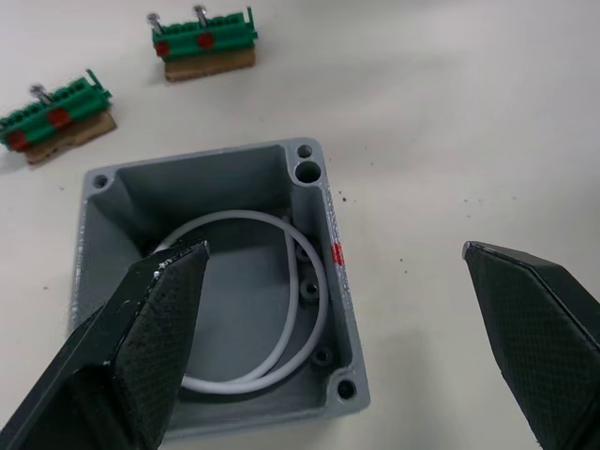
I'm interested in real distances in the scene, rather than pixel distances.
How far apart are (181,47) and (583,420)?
0.199 meters

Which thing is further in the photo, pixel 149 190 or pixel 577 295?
pixel 149 190

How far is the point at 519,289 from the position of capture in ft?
0.248

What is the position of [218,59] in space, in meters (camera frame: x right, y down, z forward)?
(-0.040, -0.083, 0.187)

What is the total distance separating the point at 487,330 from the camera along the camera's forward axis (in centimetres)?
9.1

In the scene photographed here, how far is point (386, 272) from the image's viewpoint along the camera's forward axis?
0.466 ft

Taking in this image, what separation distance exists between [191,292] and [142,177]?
5.4 cm

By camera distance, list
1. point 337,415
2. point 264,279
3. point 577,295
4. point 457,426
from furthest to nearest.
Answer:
point 264,279, point 457,426, point 337,415, point 577,295

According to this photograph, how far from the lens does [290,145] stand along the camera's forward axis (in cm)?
12.1

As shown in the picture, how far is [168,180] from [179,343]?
0.211 feet

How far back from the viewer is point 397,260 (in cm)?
14.4

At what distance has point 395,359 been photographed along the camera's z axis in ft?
0.417

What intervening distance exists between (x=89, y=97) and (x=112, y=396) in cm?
15.6

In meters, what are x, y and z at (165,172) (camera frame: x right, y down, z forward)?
(-0.044, -0.017, 0.122)

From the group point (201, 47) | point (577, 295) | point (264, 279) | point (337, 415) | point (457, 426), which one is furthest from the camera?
point (201, 47)

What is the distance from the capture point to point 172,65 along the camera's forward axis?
7.38 inches

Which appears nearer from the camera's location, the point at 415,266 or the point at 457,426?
the point at 457,426

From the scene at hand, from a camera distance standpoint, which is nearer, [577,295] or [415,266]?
[577,295]

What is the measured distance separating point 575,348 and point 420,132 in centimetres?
12.5

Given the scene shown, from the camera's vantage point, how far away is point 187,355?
85mm

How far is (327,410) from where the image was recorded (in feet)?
0.302

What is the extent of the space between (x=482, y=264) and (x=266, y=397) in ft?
0.260

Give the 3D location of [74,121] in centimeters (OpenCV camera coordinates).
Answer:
(-10.3, -4.7, 17.0)
